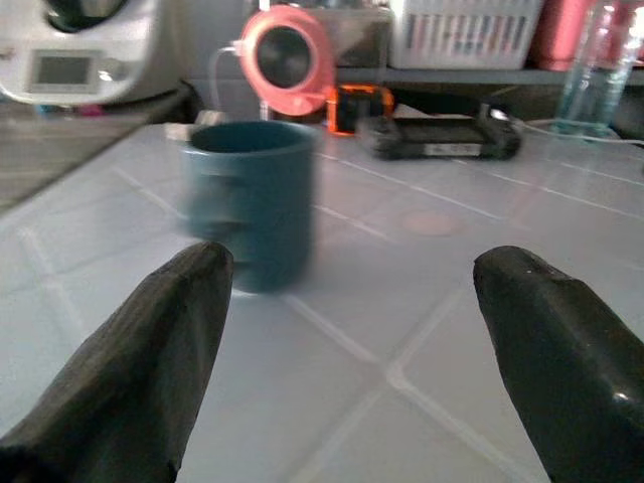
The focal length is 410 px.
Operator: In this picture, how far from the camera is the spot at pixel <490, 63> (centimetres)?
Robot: About 62.7 cm.
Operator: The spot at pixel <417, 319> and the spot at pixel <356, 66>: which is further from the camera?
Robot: The spot at pixel <356, 66>.
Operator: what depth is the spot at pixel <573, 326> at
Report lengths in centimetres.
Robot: About 6.7 cm.
